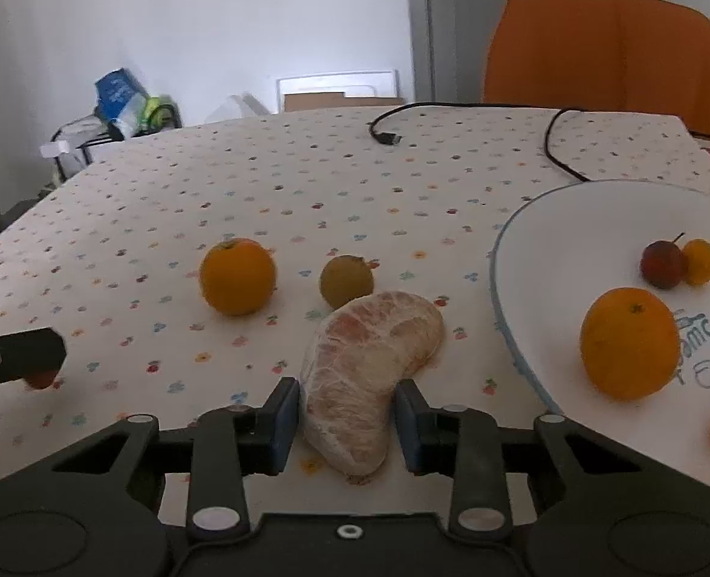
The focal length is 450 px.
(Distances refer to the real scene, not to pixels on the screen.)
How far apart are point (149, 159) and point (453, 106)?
0.338 meters

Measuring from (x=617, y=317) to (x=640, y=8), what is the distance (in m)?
0.685

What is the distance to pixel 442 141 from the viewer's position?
381 mm

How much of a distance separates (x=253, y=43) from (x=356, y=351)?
1.736 metres

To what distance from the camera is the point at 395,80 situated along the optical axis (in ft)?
5.065

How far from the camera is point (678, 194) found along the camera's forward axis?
21.3 cm

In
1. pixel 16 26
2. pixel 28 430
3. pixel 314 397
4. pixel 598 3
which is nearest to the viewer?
pixel 314 397

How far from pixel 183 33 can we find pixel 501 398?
1881mm

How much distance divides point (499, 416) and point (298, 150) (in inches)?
12.28

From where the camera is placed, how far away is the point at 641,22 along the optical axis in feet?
1.683

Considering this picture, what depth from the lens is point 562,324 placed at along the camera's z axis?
0.176 m

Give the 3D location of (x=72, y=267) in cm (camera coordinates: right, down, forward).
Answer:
(-20.5, -1.5, 28.3)

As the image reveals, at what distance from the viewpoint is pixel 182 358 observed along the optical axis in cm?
20.4

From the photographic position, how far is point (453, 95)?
5.063ft

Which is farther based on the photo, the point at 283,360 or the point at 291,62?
the point at 291,62

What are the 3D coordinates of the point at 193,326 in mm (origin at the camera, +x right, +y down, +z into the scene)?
(-83, 20, 222)

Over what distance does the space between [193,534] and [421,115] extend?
451mm

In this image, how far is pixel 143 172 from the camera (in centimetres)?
41.4

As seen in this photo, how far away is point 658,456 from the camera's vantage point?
12.8 cm

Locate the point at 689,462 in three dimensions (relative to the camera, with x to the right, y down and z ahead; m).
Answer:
(0.123, 0.065, 0.124)

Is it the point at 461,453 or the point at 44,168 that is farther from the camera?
the point at 44,168

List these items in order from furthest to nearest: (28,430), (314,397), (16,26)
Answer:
(16,26) → (28,430) → (314,397)

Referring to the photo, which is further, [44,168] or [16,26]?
[44,168]
